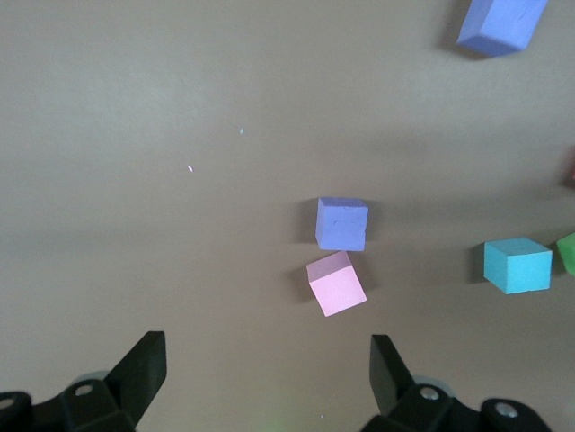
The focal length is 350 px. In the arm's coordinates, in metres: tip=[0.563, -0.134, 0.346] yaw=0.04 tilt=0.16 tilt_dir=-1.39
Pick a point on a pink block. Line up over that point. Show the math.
Pink block: pixel (336, 287)
Spot straight below the gripper: (277, 204)
Offset right in the image ≈ 0.079 m
Offset up in the image ≈ -0.107 m
Image right, in the arm's axes = (cos(yaw), sin(yaw)) = (cos(0.04), sin(0.04)) = (0.999, 0.040)
Image up, in the arm's axes = (-sin(yaw), cos(yaw)) = (-0.040, 0.999)
Move = offset right · image right + offset up · image up = 0.079 · (0.999, 0.040) + (-0.107) · (-0.040, 0.999) = (0.083, -0.104) m
Target = tip + move = (0.563, -0.134) + (0.083, -0.104) = (0.646, -0.238) m
Distance to move = √(0.083² + (-0.104)²) = 0.133 m
Lined up to begin with (within 0.02 m)? 0.133 ≥ 0.02, so no
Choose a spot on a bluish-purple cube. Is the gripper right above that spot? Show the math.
Bluish-purple cube: pixel (342, 216)
Spot straight below the gripper: (277, 204)
Offset right in the image ≈ 0.085 m
Offset up in the image ≈ -0.005 m
Image right, in the arm's axes = (cos(yaw), sin(yaw)) = (cos(0.04), sin(0.04)) = (0.999, 0.040)
Image up, in the arm's axes = (-sin(yaw), cos(yaw)) = (-0.040, 0.999)
Move = offset right · image right + offset up · image up = 0.085 · (0.999, 0.040) + (-0.005) · (-0.040, 0.999) = (0.085, -0.002) m
Target = tip + move = (0.563, -0.134) + (0.085, -0.002) = (0.648, -0.136) m
Distance to move = √(0.085² + (-0.002)²) = 0.085 m
Lined up (within 0.02 m)? 0.085 ≥ 0.02, so no
